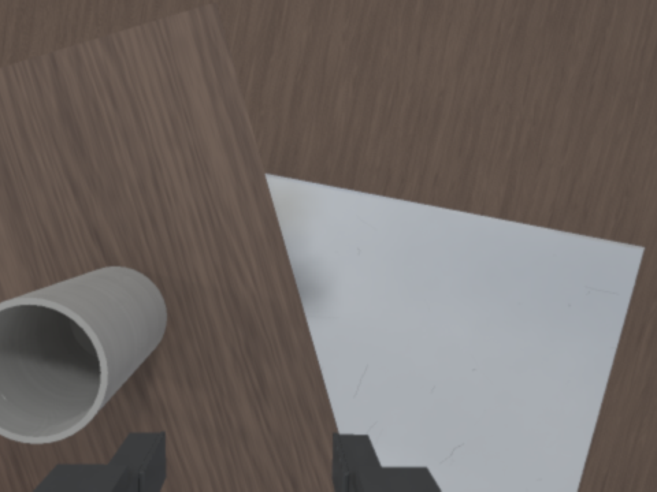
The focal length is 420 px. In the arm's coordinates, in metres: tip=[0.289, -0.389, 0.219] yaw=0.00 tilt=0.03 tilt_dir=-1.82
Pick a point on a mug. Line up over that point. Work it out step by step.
Mug: at (52, 357)
Where the gripper would land: (263, 345)
Offset right in the picture ≈ -0.122 m
Offset up in the picture ≈ 0.002 m
Picture right, in the arm's axes = (cos(yaw), sin(yaw)) = (cos(0.00), sin(0.00)) = (1.000, 0.000)
Picture up, in the arm's axes = (-sin(yaw), cos(yaw)) = (0.000, 1.000)
Move = offset right * picture right + offset up * picture up = -0.122 * (1.000, 0.000) + 0.002 * (0.000, 1.000) = (-0.122, 0.002) m
Target = tip + move = (0.289, -0.389) + (-0.122, 0.002) = (0.167, -0.387) m
Length of the move = sqrt((-0.122)^2 + 0.002^2) = 0.122 m
Lined up before the move (within 0.02 m)? 0.122 >= 0.02, so no
